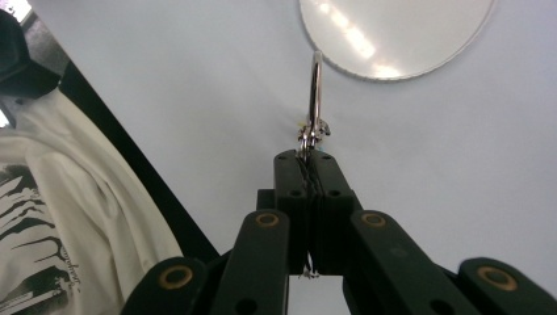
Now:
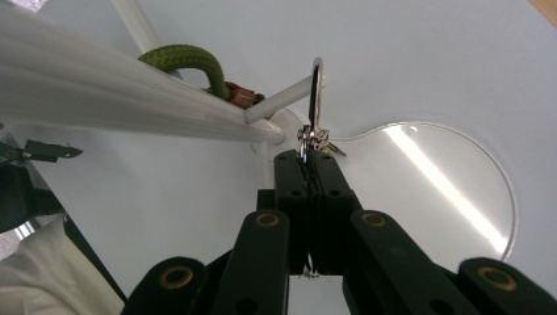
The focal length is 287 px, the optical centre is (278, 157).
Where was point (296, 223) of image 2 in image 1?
on the gripper
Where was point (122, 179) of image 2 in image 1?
out of view
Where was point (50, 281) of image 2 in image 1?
[48, 134]
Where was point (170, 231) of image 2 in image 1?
[158, 44]
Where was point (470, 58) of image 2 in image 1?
out of view
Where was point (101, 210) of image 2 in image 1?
[91, 32]
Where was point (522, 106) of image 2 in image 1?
out of view
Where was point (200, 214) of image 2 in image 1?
[187, 22]
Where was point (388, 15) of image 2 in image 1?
out of view
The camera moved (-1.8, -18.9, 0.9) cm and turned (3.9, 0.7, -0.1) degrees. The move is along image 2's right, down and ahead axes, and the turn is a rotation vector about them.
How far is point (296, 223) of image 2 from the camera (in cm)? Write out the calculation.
Same point in image 1: it moves with the camera, so can't triangulate
Depth by eye ≈ 8.2 cm
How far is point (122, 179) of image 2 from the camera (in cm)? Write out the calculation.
Same point in image 1: out of view, so can't triangulate
Depth by eye ≈ 32.8 cm
